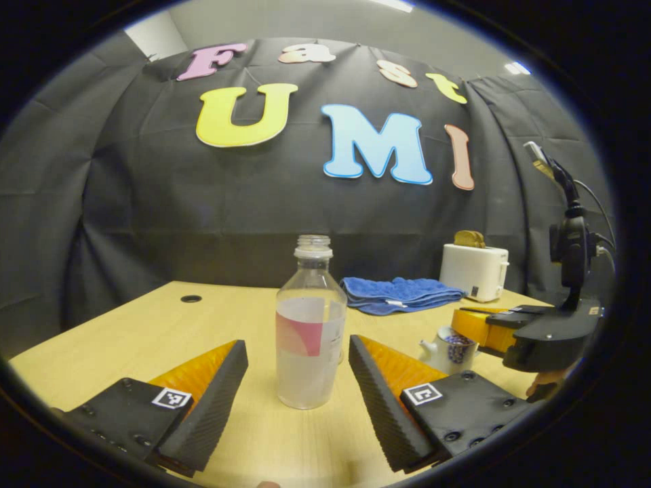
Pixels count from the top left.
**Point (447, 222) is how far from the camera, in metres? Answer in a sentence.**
Seen from the camera, point (447, 222) lies at a depth of 0.705 m.

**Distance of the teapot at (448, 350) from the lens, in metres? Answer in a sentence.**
The teapot at (448, 350) is at a depth of 0.222 m.

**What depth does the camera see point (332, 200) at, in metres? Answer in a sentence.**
Relative to the camera, point (332, 200) sits at a depth of 0.617 m.

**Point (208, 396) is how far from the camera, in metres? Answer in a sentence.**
The estimated depth of point (208, 396) from the camera is 0.063 m.

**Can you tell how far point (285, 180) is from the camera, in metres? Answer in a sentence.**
Point (285, 180) appears at a camera distance of 0.587 m.

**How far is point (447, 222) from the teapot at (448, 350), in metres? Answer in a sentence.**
The actual distance between point (447, 222) and the teapot at (448, 350) is close to 0.609 m.

